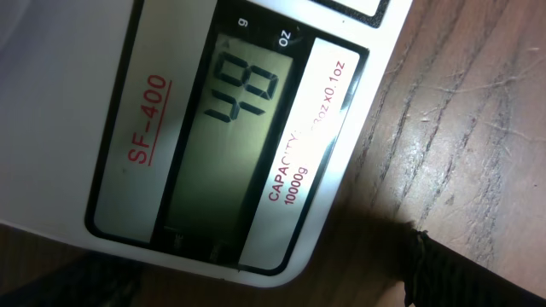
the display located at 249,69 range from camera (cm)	7
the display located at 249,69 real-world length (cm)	5
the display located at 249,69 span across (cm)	2
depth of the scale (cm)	7
